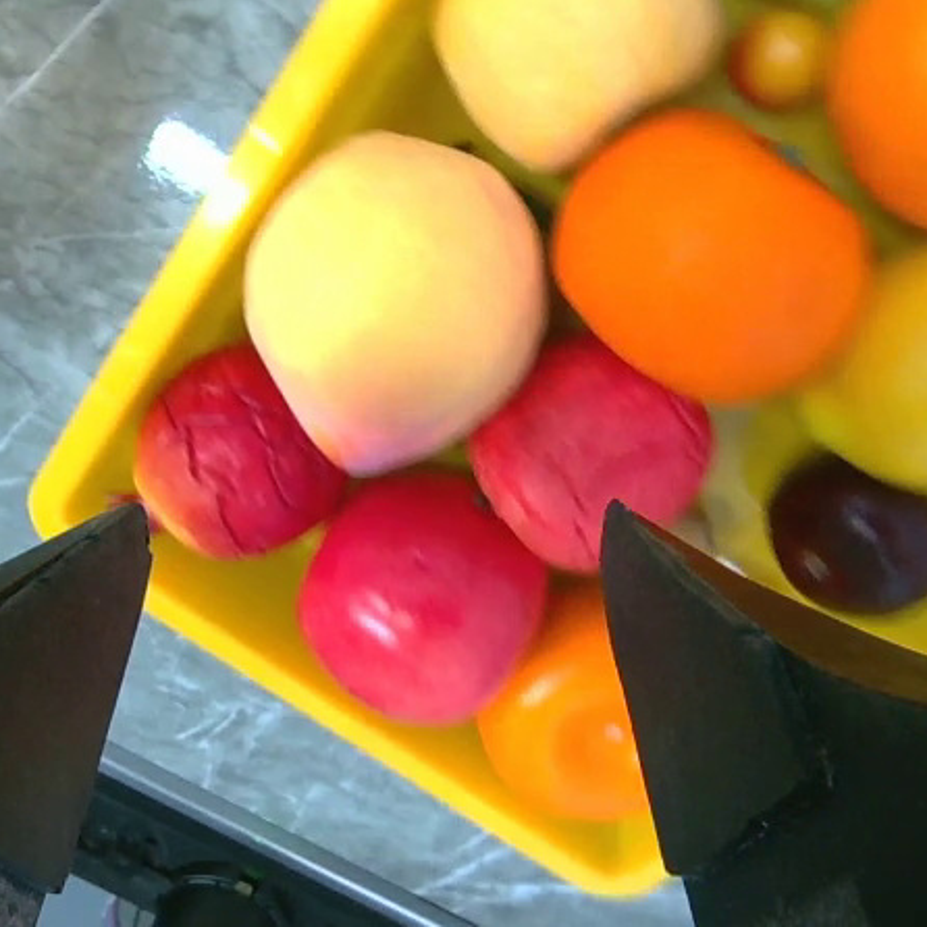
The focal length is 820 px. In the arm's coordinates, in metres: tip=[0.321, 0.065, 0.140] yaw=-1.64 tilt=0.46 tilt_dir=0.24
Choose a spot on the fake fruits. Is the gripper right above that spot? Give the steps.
Fake fruits: at (393, 325)
Where the gripper would land: (410, 409)
Gap right in the picture ≈ -0.004 m
Gap up in the picture ≈ 0.022 m
Picture right, in the arm's axes = (cos(yaw), sin(yaw)) = (cos(-1.64), sin(-1.64)) = (-0.069, -0.998)
Picture up, in the arm's axes = (-sin(yaw), cos(yaw)) = (0.998, -0.069)
Move = gap right × picture right + gap up × picture up = -0.004 × (-0.069, -0.998) + 0.022 × (0.998, -0.069) = (0.022, 0.002) m
Goal = tip + move = (0.321, 0.065) + (0.022, 0.002) = (0.343, 0.067) m
Length of the move = √(0.022² + 0.002²) = 0.022 m
Lined up (within 0.02 m)? 0.022 ≥ 0.02, so no
